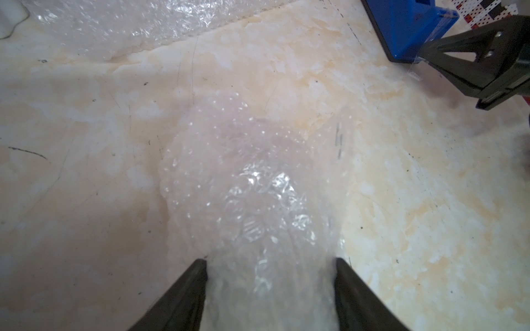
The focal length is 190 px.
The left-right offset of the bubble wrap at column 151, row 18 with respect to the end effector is 10.0 centimetres left.
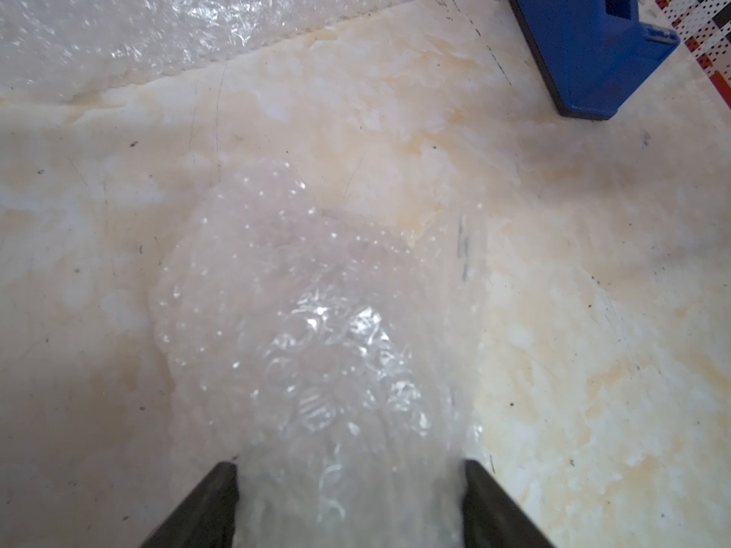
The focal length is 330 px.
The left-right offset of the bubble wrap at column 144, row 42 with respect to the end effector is 9.9 centimetres left.
